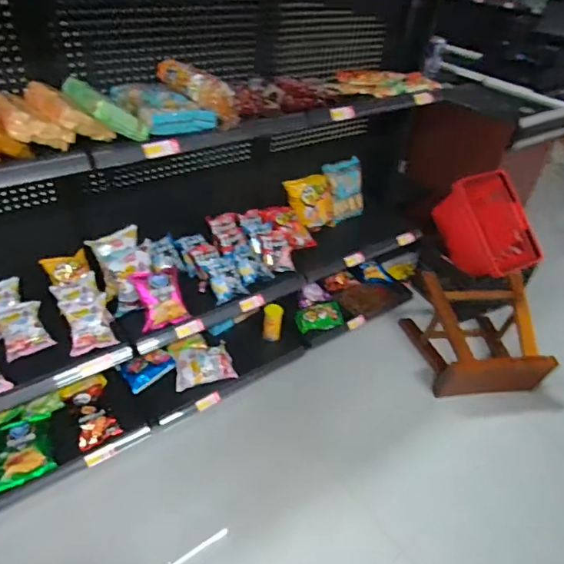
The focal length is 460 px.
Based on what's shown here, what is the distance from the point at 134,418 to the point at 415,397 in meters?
1.101

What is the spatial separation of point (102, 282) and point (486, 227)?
1.657 m

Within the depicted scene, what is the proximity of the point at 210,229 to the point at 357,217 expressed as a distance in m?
0.729

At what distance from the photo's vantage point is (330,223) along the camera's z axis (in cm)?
203.1

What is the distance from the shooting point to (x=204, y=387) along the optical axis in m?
1.727

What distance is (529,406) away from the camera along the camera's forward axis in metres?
1.851

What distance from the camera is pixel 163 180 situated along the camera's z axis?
1617 millimetres

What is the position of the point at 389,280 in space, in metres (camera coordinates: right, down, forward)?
(0.533, -0.006, 2.294)

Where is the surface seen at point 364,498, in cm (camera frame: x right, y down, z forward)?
(32.8, 85.9, 183.8)

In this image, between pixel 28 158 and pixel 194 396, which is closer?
pixel 28 158

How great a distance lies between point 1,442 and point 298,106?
145.9 centimetres

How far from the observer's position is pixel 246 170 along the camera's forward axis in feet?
5.893

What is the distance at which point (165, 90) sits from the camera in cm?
130.1

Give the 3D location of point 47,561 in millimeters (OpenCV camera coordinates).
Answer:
(-733, 872, 1443)

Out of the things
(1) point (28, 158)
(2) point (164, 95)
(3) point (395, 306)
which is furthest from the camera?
(3) point (395, 306)

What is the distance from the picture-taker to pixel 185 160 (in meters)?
1.587

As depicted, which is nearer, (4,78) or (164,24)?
(4,78)

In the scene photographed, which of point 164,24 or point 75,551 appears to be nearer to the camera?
point 164,24

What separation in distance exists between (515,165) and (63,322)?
2.198 m

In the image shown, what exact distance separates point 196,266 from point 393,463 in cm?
112.5

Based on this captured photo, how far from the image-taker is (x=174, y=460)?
1651 millimetres

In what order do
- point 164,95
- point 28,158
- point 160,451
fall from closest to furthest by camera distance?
point 28,158
point 164,95
point 160,451

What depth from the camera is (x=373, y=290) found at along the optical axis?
2170 mm
